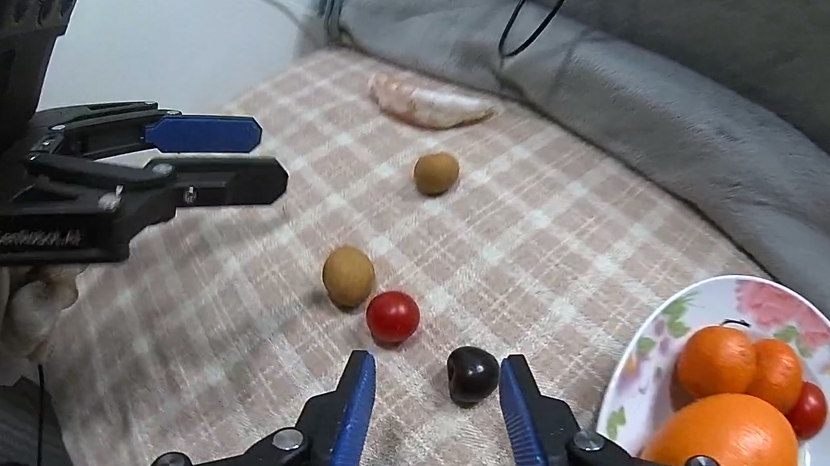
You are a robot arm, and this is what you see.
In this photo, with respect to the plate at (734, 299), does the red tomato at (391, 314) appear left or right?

Left

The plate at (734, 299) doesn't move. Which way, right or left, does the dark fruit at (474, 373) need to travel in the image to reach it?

Right

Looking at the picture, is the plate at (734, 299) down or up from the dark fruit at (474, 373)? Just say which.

Up

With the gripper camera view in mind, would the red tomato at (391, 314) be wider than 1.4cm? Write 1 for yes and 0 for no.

1

